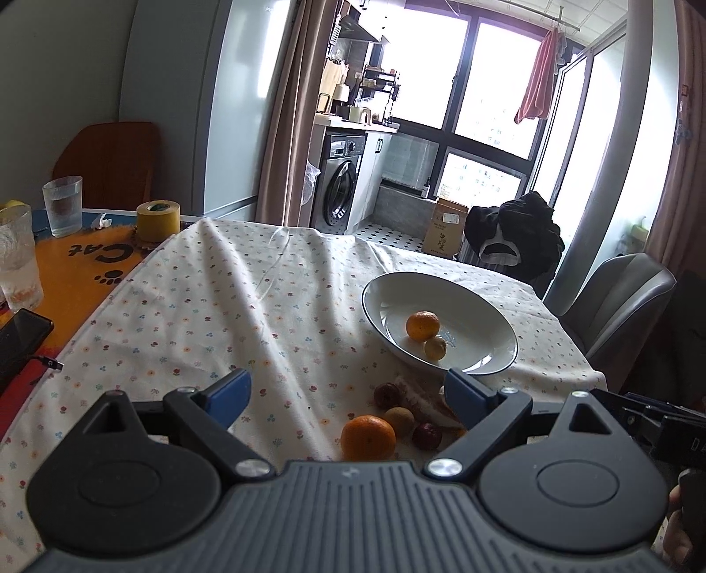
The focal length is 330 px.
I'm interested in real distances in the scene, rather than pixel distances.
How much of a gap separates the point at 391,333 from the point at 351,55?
2961 mm

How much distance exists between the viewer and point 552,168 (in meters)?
1.91

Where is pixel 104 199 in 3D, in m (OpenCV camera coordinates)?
(-0.806, -0.311, 0.832)

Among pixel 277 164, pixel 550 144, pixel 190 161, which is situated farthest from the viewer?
pixel 550 144

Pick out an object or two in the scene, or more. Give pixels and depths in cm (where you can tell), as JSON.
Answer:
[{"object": "pink towel", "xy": [536, 84], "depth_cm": 155.6}, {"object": "big dark-framed window", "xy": [459, 102]}]

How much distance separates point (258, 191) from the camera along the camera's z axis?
4.124 ft

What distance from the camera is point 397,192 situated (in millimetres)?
2839

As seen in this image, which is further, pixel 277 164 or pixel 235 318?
pixel 277 164

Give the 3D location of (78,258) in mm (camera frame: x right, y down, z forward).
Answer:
(-429, -56, 388)

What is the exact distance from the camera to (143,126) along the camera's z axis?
85.4cm

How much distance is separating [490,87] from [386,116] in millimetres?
970

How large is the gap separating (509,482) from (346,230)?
2467 millimetres

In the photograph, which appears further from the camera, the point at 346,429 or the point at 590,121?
the point at 590,121

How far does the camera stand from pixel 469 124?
243.8cm

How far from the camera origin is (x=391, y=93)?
244.4 cm

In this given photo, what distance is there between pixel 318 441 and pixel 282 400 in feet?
0.16

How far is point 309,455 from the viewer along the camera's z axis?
0.23 m

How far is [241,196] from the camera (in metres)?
1.16
